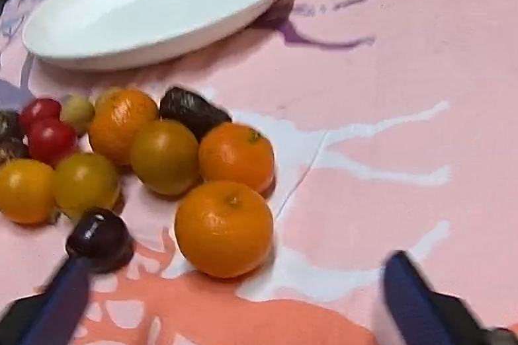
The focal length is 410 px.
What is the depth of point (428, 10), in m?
0.30
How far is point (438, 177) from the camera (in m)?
0.18
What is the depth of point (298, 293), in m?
0.16
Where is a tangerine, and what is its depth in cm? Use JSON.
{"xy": [234, 153], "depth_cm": 18.6}
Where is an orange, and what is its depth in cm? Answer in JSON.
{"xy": [223, 224], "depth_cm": 15.5}
